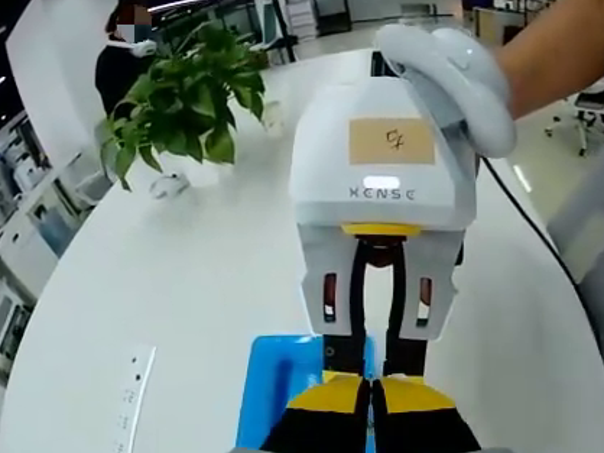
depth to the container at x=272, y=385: 29.6 cm
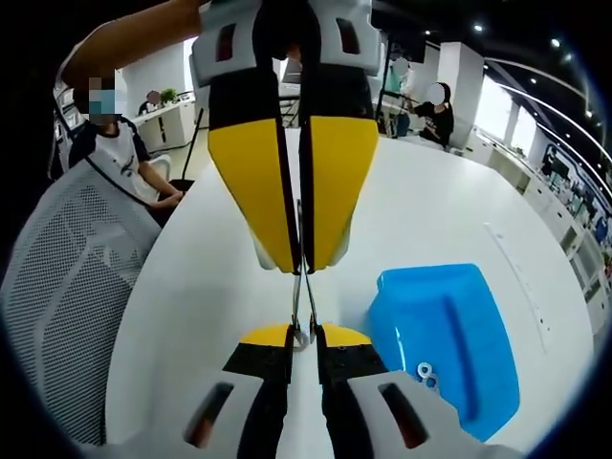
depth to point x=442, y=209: 31.4 cm
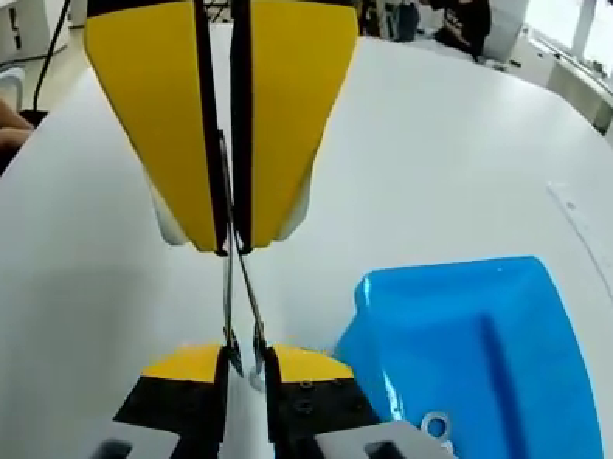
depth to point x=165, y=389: 7.3 cm
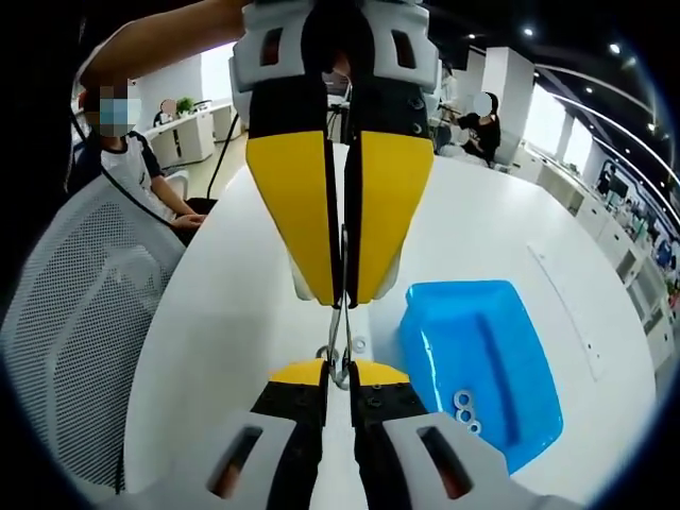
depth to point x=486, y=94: 121.1 cm
